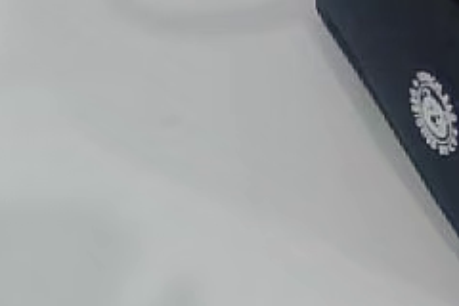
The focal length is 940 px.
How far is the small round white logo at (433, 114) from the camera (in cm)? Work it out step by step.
Actual span ≈ 3.6 cm
Endpoints: (422, 72), (445, 155)
Apparent span = sqrt((445 - 422)^2 + (155 - 72)^2) = 86 px
Depth = focal length * actual span / apparent span = 940 * 3.6 / 86 = 39.3 cm
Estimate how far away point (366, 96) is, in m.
0.469
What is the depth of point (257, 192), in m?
0.438
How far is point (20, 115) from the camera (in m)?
0.475
